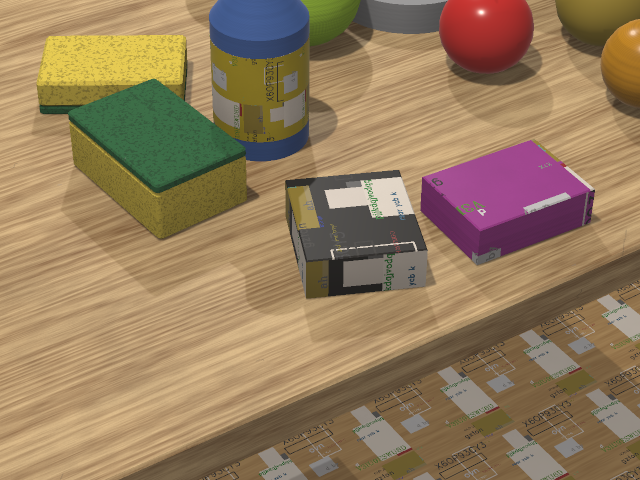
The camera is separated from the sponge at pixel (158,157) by 93.3 cm.
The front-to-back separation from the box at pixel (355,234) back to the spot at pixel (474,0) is 15.7 cm.
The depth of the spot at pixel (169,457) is 79.7 cm.
